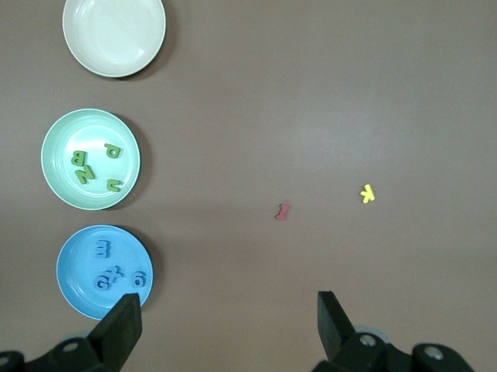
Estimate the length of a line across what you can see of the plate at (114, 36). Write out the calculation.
Actual span ≈ 18.8 cm
Opposite edges: (65, 38), (163, 38)
Apparent span = 163 - 65 = 98 px
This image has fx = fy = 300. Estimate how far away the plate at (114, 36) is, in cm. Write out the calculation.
Distance = focal length · actual span / apparent span = 300 · 18.8 / 98 = 57.6 cm
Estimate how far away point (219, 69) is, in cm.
58.3
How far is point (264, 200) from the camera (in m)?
0.596
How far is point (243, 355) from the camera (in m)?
0.622
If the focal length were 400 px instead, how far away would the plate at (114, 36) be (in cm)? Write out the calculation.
Distance = focal length · actual span / apparent span = 400 · 18.8 / 98 = 76.7 cm
